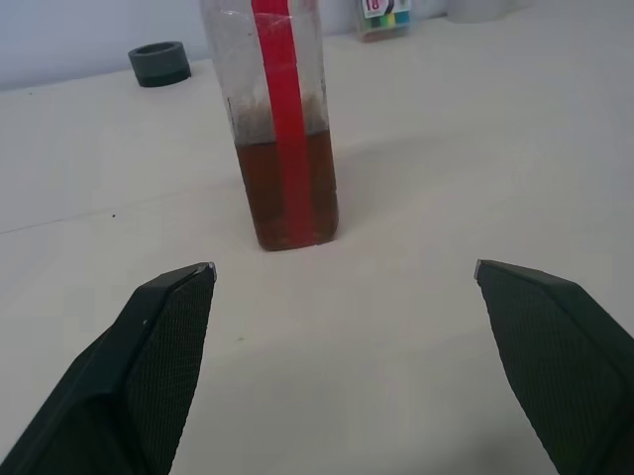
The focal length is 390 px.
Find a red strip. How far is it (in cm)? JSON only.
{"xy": [275, 40], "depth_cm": 14.9}
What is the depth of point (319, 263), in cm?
19.5
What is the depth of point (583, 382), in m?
0.063
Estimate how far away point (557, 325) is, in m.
0.069
